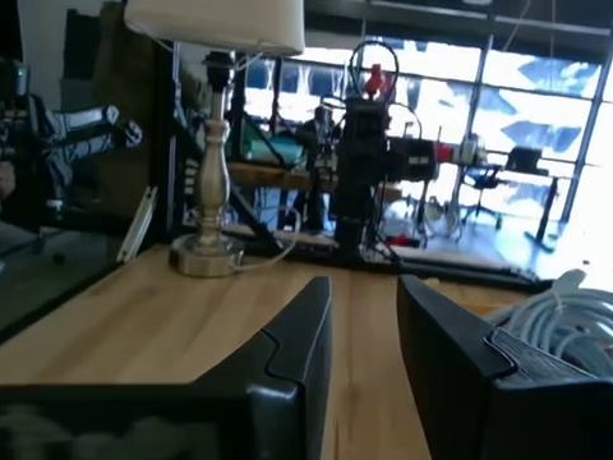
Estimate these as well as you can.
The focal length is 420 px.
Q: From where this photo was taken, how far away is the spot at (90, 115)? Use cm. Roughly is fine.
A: 92 cm
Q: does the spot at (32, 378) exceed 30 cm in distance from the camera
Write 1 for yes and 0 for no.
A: 1
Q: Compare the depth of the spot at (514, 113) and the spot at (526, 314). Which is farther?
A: the spot at (514, 113)
